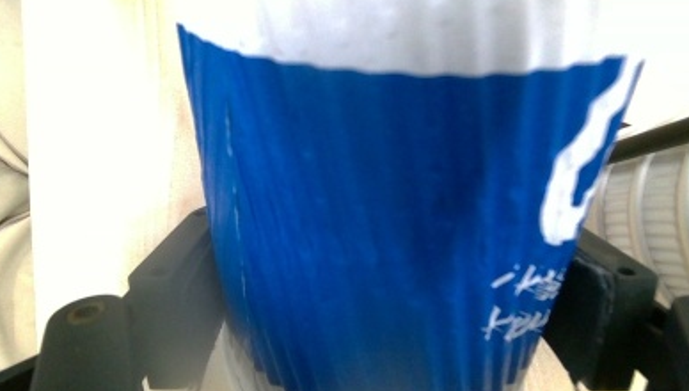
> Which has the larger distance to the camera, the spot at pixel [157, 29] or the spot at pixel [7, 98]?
spot at pixel [7, 98]
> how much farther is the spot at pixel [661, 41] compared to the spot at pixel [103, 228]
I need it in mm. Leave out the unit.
30
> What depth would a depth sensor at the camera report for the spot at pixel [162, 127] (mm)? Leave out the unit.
178
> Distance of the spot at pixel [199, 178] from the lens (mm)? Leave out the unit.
177
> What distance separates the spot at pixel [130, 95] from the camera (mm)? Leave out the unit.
179
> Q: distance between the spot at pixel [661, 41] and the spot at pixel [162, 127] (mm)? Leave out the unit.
253
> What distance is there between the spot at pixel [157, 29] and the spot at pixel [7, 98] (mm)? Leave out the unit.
140
